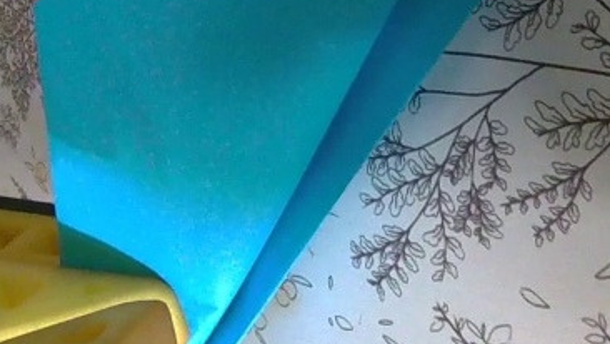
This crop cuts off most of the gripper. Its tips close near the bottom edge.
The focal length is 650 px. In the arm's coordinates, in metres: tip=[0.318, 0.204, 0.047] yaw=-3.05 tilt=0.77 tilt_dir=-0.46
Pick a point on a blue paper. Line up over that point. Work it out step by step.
Blue paper: pixel (239, 35)
Where the gripper would land: (513, 264)
Offset right in the picture ≈ -0.025 m
Offset up in the picture ≈ 0.042 m
Picture right, in the arm's axes = (cos(yaw), sin(yaw)) = (cos(-3.05), sin(-3.05)) = (-0.996, -0.091)
Picture up, in the arm's axes = (-sin(yaw), cos(yaw)) = (0.091, -0.996)
Move = offset right × picture right + offset up × picture up = -0.025 × (-0.996, -0.091) + 0.042 × (0.091, -0.996) = (0.029, -0.040) m
Goal = tip + move = (0.318, 0.204) + (0.029, -0.040) = (0.347, 0.164) m
Distance to move = √(0.029² + (-0.040)²) = 0.049 m
Already lined up (within 0.02 m)? 0.049 ≥ 0.02, so no
